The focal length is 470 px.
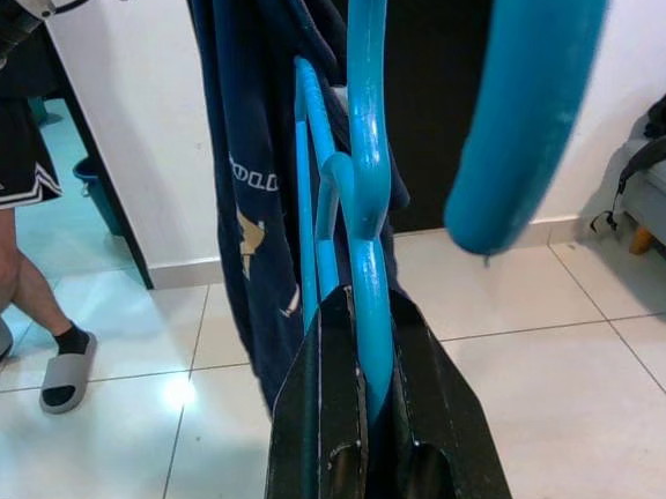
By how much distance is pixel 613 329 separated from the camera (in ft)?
3.752

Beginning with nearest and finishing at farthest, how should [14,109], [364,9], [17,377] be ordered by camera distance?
[364,9]
[14,109]
[17,377]

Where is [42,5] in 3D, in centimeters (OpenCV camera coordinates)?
(-18.5, -15.6, 28.5)

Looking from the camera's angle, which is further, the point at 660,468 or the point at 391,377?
the point at 660,468

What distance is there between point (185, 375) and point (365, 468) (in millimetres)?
1227

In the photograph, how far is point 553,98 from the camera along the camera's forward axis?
0.059 metres

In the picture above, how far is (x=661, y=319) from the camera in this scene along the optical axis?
1152 millimetres

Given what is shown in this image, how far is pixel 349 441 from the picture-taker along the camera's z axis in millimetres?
61

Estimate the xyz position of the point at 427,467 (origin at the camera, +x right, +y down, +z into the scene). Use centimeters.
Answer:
(1.3, 2.9, 6.3)

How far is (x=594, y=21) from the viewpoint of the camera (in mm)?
59

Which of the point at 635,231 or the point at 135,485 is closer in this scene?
the point at 135,485

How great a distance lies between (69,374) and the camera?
1.138m

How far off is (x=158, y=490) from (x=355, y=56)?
3.564 ft

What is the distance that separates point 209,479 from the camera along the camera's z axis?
38.52 inches

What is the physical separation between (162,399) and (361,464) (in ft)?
3.959

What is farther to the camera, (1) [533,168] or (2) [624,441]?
(2) [624,441]

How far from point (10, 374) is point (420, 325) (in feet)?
4.795

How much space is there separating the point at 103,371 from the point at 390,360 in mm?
1321

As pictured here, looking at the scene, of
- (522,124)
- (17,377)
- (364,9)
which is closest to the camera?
(522,124)

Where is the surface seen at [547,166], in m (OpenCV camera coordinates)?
(0.029, -0.011, 0.062)

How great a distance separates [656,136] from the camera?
1172 mm

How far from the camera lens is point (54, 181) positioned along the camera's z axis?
0.970m

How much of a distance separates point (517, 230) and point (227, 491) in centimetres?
104.9
